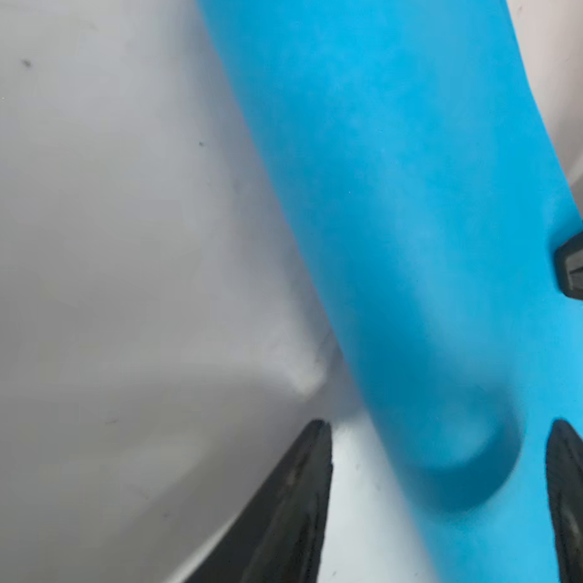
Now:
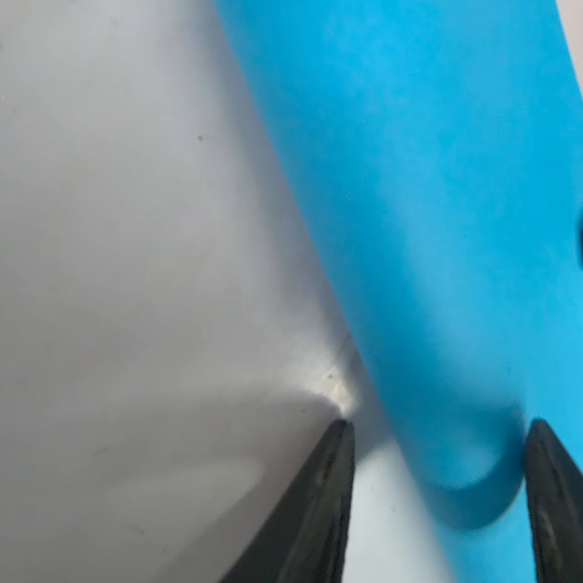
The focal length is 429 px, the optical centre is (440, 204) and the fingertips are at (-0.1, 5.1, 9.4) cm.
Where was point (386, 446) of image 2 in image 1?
[368, 427]
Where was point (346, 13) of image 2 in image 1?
[326, 40]
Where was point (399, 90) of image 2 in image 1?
[377, 110]
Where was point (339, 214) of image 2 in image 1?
[320, 214]
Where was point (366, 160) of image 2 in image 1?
[350, 169]
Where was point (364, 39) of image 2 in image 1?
[344, 63]
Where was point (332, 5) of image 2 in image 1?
[314, 31]
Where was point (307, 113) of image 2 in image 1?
[294, 124]
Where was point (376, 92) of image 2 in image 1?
[357, 110]
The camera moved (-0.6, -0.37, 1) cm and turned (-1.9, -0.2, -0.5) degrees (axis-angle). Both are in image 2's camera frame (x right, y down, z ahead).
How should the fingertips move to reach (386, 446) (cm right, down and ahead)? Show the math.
Same point in image 1: (368, 427)
Lens distortion: small
Without the rotation = (368, 427) rotated by (1.9, 0.2, 0.5) degrees = (369, 408)
Disparity in y = 408 - 446 = -38 px
Pixels from centre = 408 - 204 = 204 px
Depth = (focal length * move down - pixels from centre * move ahead) / disparity = (429 * (-0.37) - 204 * 1) / (-38) = (-158.73 - 204) / (-38) = -362.73 / (-38) = 9.5 cm
Right of the camera ~ -1.2 cm
Down from the camera ~ 5.1 cm
Offset = (right, down, depth) - fingertips = (-1.2, 5.1, 9.5) - (-0.1, 5.1, 9.4) = (-1.1, 0.0, 0.1) cm
Between the fingers? yes
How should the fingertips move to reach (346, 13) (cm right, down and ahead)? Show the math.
Same point in image 1: (326, 40)
Lens distortion: small
Without the rotation = (326, 40) rotated by (1.9, 0.2, 0.5) degrees = (328, 23)
Disparity in x = 328 - 346 = -18 px
Pixels from centre = 328 - 440 = -112 px
Depth = (focal length * move right - pixels from centre * move ahead) / disparity = (429 * (-0.6) - (-112) * 1) / (-18) = (-257.4 - (-112)) / (-18) = -145.4 / (-18) = 8.1 cm
Right of the camera ~ -1.8 cm
Down from the camera ~ -3.3 cm
Offset = (right, down, depth) - fingertips = (-1.8, -3.3, 8.1) - (-0.1, 5.1, 9.4) = (-1.7, -8.4, -1.3) cm
Between the fingers? no
